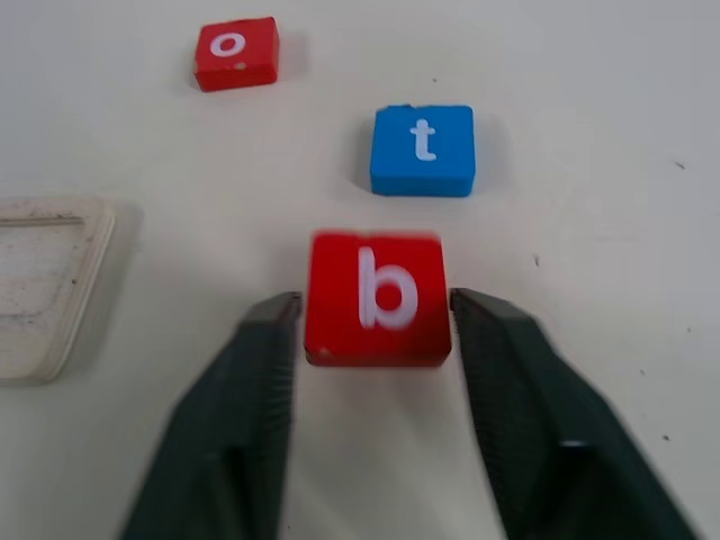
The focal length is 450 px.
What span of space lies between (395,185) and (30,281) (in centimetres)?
11.6

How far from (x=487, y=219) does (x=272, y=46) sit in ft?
0.346

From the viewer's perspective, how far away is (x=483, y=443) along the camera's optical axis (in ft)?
0.262

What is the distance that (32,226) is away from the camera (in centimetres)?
14.5

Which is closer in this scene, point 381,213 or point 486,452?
point 486,452

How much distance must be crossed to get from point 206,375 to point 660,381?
10.1 centimetres

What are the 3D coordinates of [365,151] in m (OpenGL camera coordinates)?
(0.004, 0.040, -0.150)

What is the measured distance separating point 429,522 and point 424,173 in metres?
0.090

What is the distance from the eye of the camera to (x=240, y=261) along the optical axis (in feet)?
0.446

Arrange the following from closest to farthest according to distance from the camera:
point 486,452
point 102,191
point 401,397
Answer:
point 486,452 → point 401,397 → point 102,191

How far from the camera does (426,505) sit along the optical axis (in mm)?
93

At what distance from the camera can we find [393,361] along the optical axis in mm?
102

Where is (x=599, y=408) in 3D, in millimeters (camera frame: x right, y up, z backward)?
(35, -20, -63)

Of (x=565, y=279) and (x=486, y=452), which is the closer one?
(x=486, y=452)

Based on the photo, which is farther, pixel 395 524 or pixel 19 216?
pixel 19 216

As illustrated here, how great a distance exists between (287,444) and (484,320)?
43 mm

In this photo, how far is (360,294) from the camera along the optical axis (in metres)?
0.102

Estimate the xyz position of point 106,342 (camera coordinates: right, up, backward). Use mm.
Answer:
(-72, -21, -128)

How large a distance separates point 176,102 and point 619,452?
0.183 m

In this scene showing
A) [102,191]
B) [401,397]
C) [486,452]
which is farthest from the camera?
[102,191]

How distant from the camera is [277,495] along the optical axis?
0.073 meters

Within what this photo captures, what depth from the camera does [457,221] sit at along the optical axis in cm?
13.1

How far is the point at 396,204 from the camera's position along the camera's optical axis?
0.449ft
